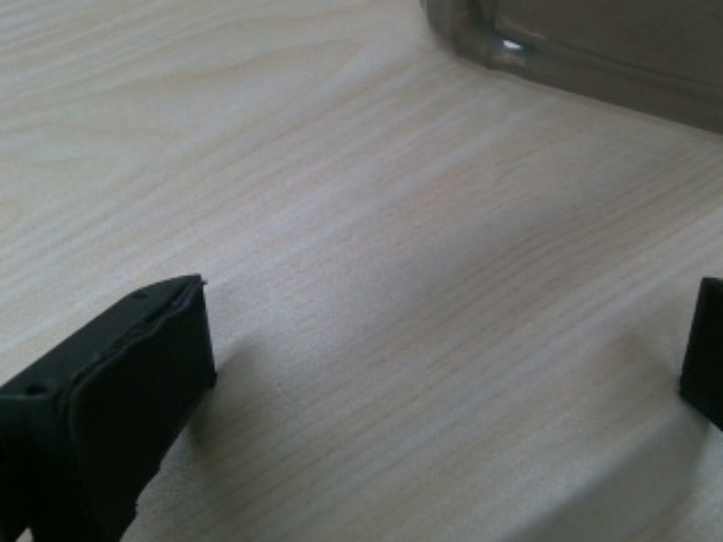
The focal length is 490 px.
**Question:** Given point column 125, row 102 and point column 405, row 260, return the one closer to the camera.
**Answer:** point column 405, row 260

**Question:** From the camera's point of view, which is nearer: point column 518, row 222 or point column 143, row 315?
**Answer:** point column 143, row 315

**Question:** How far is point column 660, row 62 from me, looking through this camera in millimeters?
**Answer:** 130

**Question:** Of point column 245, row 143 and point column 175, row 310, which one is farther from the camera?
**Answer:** point column 245, row 143

